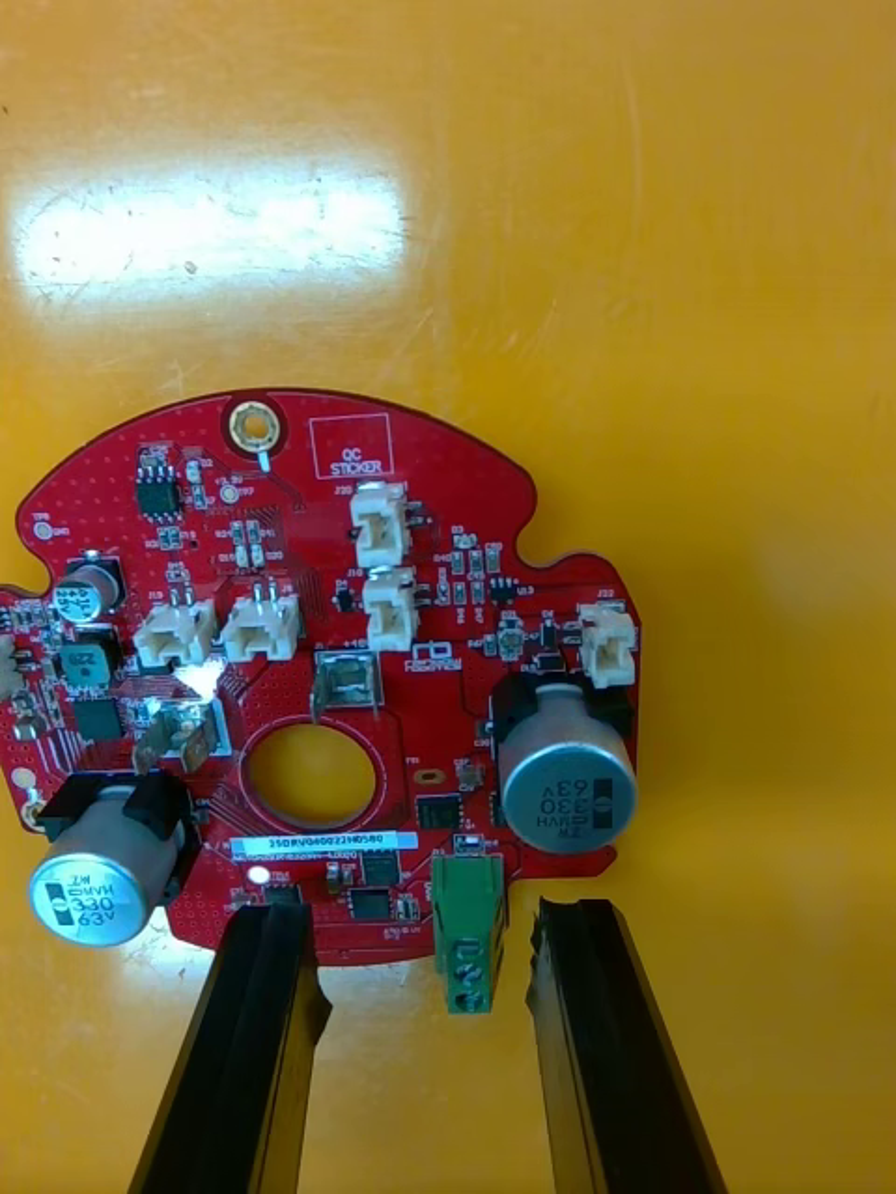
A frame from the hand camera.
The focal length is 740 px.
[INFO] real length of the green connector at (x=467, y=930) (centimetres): 2
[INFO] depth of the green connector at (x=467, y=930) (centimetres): 10
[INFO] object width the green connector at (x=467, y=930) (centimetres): 1
